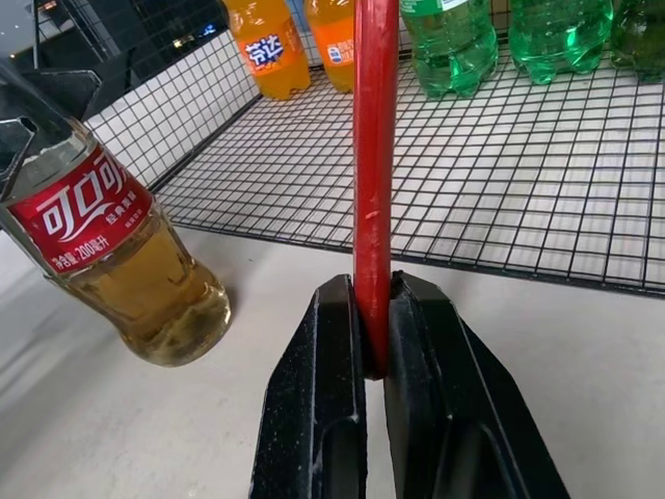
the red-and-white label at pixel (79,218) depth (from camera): 16 centimeters
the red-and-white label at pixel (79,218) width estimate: 5 centimeters
